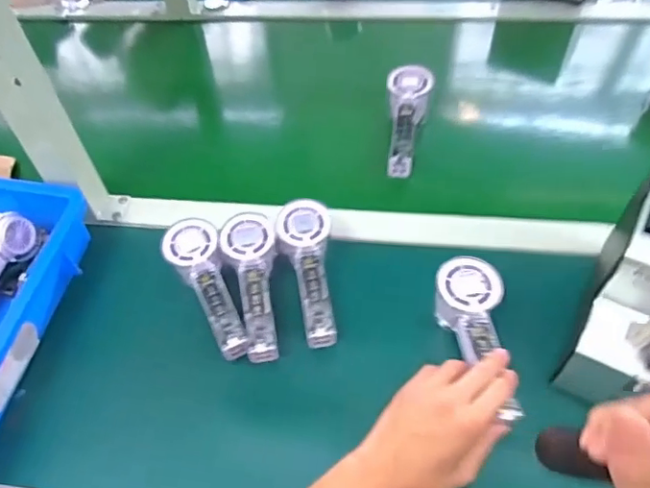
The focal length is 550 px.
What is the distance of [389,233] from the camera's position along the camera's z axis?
0.614 m

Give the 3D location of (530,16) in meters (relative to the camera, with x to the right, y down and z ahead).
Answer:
(0.351, -0.389, 0.967)

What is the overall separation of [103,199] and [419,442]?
1.557ft

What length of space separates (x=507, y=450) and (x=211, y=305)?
309 mm

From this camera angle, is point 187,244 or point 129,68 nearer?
point 187,244

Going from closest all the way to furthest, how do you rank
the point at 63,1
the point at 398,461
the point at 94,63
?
the point at 398,461 → the point at 63,1 → the point at 94,63

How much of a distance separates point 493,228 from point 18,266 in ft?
1.732

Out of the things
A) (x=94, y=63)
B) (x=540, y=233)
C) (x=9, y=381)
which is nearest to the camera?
(x=9, y=381)

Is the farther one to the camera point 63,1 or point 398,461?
point 63,1

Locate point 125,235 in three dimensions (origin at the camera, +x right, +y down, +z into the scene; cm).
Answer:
(-24.6, -1.0, 67.2)

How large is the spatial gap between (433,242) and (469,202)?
2.240ft

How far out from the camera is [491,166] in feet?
3.997

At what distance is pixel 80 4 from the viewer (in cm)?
103.0

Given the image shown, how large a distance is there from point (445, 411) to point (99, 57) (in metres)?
1.094

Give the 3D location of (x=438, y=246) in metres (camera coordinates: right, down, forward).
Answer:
(0.122, 0.003, 0.604)

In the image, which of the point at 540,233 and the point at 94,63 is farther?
the point at 94,63

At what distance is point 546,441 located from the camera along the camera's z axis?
39.0cm

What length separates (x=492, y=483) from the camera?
1.678 feet

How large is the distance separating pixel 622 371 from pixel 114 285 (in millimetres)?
539

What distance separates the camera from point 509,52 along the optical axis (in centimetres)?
106.0

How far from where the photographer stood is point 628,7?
3.011 feet

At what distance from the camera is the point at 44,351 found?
0.614 m

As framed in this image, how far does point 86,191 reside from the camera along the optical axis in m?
0.661
